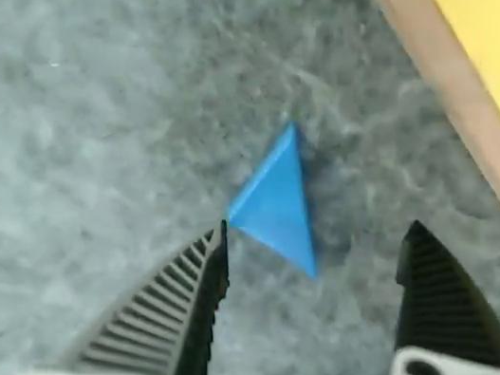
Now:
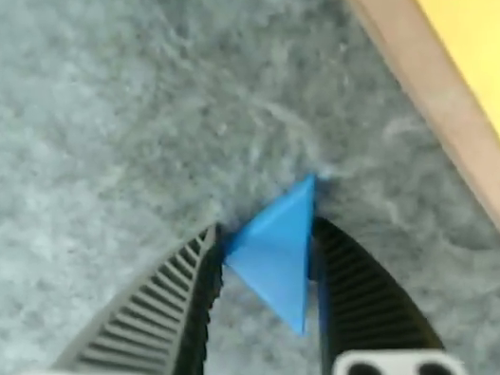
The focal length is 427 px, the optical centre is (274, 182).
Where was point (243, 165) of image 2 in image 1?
[272, 127]
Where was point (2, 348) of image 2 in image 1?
[41, 295]
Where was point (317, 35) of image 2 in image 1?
[342, 14]
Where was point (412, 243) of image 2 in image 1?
[420, 208]
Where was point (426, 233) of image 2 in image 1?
[435, 198]
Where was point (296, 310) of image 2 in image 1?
[313, 263]
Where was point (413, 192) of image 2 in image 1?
[421, 159]
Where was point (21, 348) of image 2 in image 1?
[58, 295]
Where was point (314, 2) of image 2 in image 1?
out of view
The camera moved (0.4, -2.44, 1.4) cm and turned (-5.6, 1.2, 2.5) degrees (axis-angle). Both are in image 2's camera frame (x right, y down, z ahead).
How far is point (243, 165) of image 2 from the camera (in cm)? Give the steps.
In image 1: (272, 127)
Lens distortion: small
Without the rotation = (272, 127) rotated by (5.6, -1.2, -2.5) degrees = (260, 84)
Disparity in y = 84 - 165 = -81 px
Pixels from centre = 84 - 182 = -98 px
Depth = (focal length * move down - pixels from centre * move ahead) / disparity = (427 * (-2.44) - (-98) * 1.4) / (-81) = (-1041.88 - (-137.2)) / (-81) = -904.68 / (-81) = 11.2 cm
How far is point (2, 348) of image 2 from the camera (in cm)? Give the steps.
In image 1: (41, 295)
Lens distortion: small
Without the rotation = (41, 295) rotated by (5.6, -1.2, -2.5) degrees = (39, 262)
Disparity in y = 262 - 348 = -86 px
Pixels from centre = 262 - 182 = 80 px
Depth = (focal length * move down - pixels from centre * move ahead) / disparity = (427 * (-2.44) - 80 * 1.4) / (-86) = (-1041.88 - 112) / (-86) = -1153.88 / (-86) = 13.4 cm
